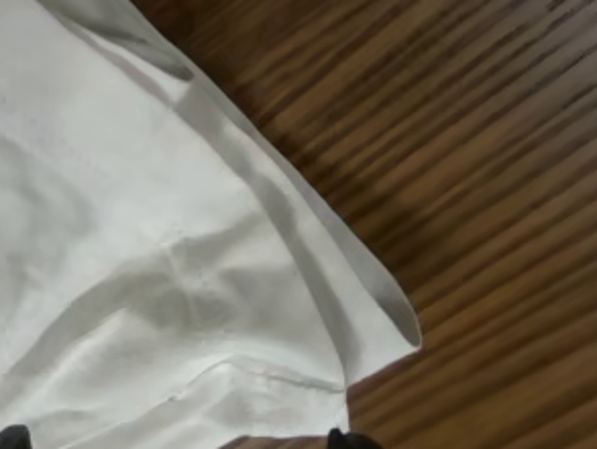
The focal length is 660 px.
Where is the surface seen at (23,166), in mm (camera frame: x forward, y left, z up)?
(137, 60, 13)

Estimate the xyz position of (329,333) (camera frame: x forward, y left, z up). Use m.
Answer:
(0.167, -0.007, -0.027)

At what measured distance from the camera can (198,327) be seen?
16.3 cm

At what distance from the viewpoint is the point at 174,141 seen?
0.445ft

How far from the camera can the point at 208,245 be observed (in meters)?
0.154

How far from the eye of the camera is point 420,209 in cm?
16.0

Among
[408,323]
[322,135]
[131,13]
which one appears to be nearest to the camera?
[131,13]

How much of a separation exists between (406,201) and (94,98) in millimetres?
74

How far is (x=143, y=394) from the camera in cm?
17.3

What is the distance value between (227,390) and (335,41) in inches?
3.69

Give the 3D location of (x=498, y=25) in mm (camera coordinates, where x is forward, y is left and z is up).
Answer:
(140, -39, 40)

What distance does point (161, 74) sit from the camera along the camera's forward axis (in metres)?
0.127

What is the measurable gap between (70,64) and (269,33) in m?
0.040

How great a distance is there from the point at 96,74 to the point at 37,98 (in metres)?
0.014

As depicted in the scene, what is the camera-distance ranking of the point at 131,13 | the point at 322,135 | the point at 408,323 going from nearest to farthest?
the point at 131,13, the point at 322,135, the point at 408,323

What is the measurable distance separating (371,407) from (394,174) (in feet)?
0.241

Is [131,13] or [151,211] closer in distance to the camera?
[131,13]

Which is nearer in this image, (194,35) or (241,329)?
(194,35)

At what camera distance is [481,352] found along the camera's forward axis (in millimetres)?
187

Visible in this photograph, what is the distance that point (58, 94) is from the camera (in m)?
0.129

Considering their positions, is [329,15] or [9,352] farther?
[9,352]

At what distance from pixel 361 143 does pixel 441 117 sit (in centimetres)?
1.8

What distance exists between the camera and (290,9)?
13.1 centimetres
